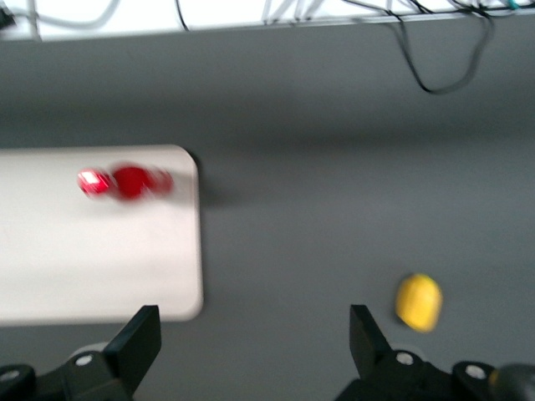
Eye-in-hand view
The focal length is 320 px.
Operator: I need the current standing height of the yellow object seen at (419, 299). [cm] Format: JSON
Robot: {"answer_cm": 3.7}
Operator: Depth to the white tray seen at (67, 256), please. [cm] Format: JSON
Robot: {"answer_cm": 50.3}
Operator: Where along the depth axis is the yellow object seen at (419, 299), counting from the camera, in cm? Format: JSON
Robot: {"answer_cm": 48.1}
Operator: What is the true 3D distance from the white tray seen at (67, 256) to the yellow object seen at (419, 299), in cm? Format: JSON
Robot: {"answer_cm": 54.7}
